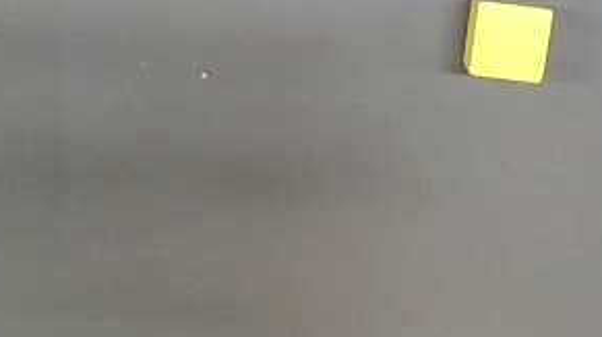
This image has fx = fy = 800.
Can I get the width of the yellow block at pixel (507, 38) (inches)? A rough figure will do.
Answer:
2in
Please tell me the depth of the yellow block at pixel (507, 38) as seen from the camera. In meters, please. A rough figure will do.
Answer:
0.53m
